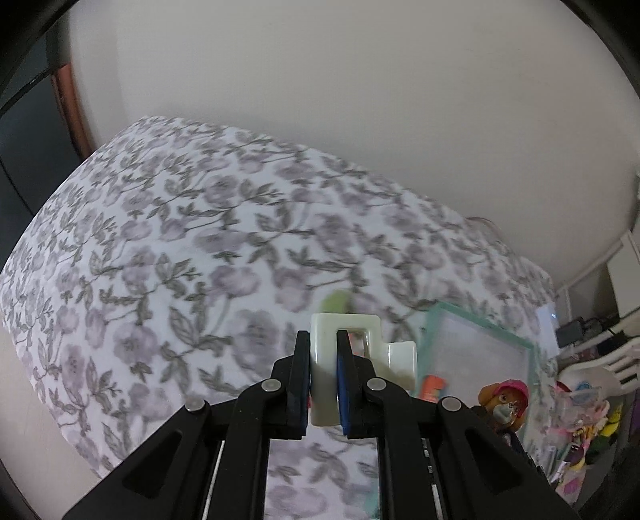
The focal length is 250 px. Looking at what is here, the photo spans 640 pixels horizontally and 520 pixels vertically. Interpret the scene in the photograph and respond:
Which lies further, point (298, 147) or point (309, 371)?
point (298, 147)

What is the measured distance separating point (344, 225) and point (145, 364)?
34.3 cm

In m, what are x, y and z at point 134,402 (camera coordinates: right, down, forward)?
(-0.222, 0.154, 0.204)

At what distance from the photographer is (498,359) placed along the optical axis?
0.975ft

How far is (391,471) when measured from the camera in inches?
1.67

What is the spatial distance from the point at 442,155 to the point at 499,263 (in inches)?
9.50

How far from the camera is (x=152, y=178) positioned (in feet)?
1.230

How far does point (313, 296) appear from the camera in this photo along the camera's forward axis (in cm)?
31.1

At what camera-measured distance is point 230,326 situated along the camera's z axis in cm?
27.6

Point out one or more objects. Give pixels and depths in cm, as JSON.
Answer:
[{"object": "floral bedspread", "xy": [160, 260], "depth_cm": 29.8}]

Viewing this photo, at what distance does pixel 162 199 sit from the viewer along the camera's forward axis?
1.157ft

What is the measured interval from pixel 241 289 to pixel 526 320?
1.658 feet

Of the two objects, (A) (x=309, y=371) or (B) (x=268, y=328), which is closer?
(A) (x=309, y=371)

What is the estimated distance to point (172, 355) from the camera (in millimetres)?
245

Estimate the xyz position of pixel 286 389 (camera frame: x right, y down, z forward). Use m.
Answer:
(-0.011, 0.040, 0.080)

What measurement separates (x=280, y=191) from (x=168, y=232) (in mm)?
196

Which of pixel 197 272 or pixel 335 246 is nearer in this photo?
pixel 197 272

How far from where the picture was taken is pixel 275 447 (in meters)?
0.217
